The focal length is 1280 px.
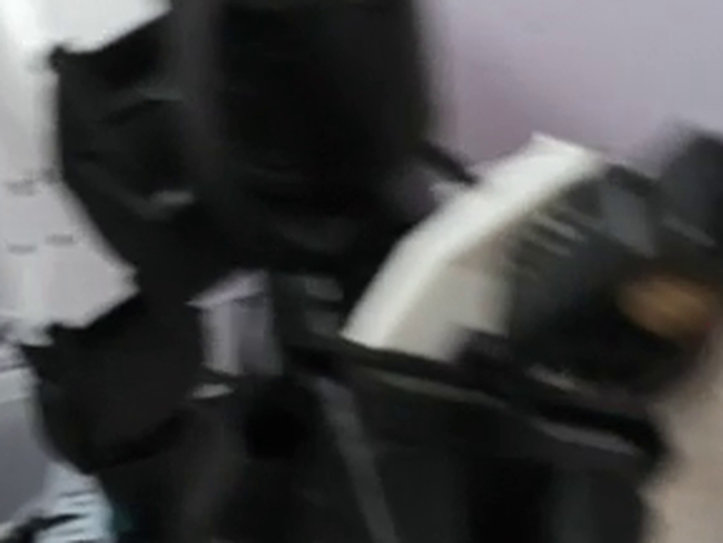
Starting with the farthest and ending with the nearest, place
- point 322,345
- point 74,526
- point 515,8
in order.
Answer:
point 515,8 → point 74,526 → point 322,345

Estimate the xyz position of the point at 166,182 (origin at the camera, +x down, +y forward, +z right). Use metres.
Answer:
(-0.025, 0.348, -0.053)

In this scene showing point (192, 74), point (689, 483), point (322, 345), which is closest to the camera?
point (322, 345)

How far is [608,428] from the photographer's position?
11.01 inches

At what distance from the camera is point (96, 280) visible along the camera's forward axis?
0.554m

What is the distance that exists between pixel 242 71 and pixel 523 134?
537 mm

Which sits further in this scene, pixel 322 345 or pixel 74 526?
pixel 74 526

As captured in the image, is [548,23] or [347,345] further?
[548,23]

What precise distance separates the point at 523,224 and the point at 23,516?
0.545 metres

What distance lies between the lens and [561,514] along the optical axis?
0.251 meters

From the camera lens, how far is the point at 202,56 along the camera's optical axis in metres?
0.289

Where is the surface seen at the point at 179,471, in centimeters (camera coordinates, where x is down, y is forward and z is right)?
(9.9, 62.7, -9.0)

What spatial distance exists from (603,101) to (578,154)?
59.4cm

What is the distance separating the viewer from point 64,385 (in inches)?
22.37

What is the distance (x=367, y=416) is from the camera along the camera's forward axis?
0.804ft

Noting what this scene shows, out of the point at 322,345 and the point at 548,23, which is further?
the point at 548,23

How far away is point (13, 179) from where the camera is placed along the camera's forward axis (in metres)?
0.531

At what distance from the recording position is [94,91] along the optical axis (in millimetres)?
358

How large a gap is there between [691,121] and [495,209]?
0.599 m

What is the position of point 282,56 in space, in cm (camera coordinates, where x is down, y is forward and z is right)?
(-4.7, 27.9, -1.7)

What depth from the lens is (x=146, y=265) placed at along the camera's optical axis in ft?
1.141

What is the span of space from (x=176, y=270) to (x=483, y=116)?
474mm

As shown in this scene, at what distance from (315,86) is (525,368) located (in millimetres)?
77
